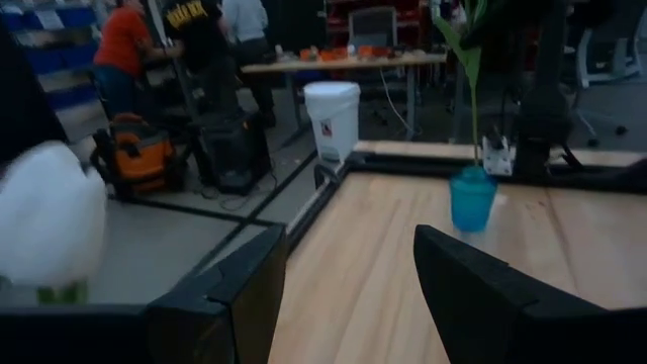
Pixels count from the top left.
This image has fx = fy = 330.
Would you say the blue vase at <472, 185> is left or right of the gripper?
right

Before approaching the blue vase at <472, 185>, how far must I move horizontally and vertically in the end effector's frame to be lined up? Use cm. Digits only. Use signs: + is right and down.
[20.5, 10.9]

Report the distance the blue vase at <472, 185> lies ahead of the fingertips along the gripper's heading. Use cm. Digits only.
35.6

